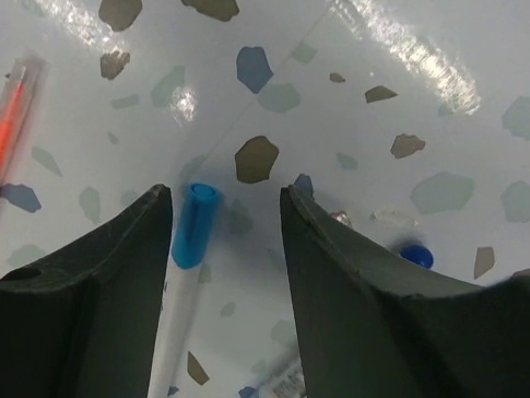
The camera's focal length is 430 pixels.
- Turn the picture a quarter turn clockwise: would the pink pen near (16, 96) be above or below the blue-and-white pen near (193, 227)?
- Above
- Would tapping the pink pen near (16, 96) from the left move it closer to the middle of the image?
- Yes
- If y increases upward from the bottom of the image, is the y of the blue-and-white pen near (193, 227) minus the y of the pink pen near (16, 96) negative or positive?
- Negative
